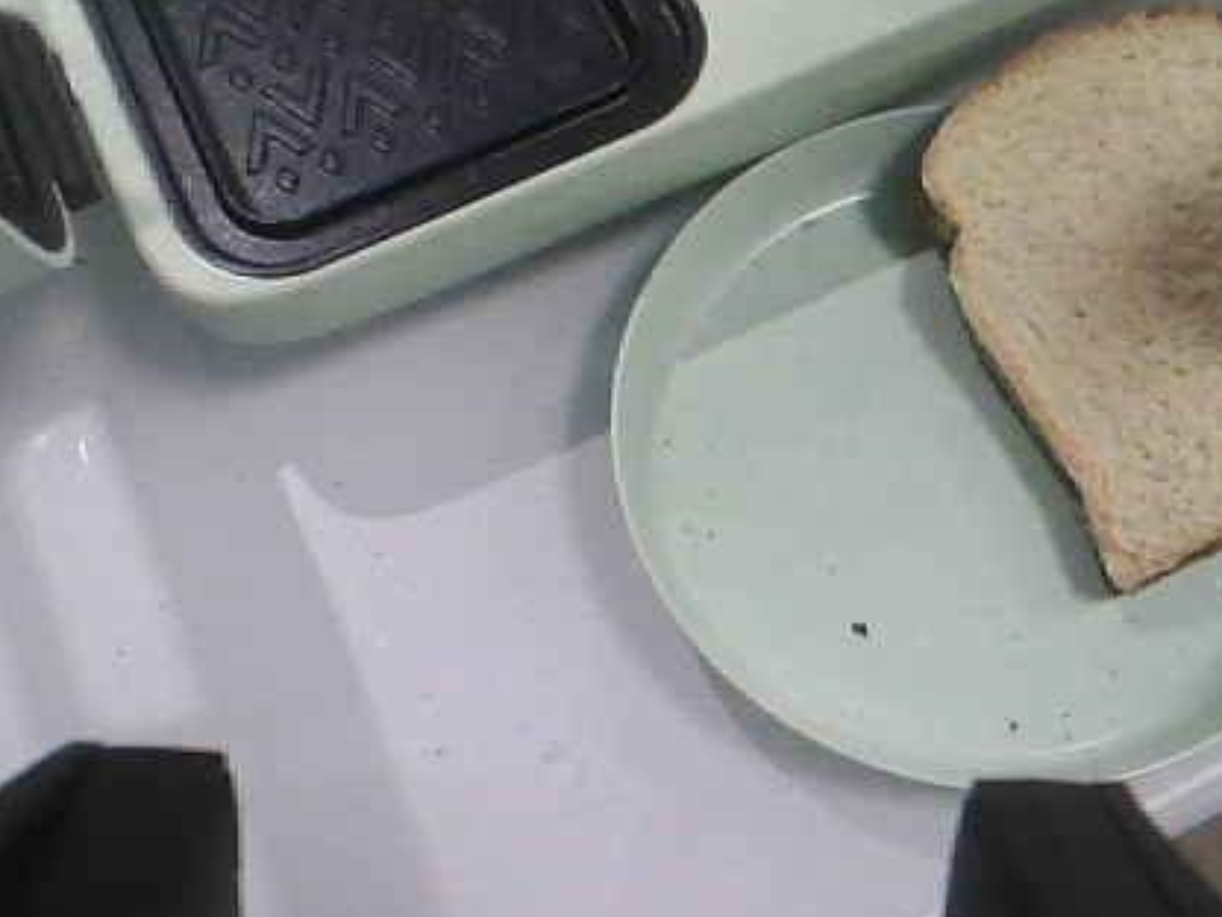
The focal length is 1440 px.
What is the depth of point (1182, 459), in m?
0.35
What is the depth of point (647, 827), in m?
0.35
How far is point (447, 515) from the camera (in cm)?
37.6
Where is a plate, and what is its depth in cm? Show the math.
Position in the image: (856, 533)
Endpoints: (669, 251), (1219, 733)
Size in pixels = sqrt((1219 - 669)**2 + (733 - 251)**2) = 731 px
True size ~ 17.9 cm
Depth = focal length * true size / size in pixels = 1440 * 17.9 / 731 = 35.3 cm
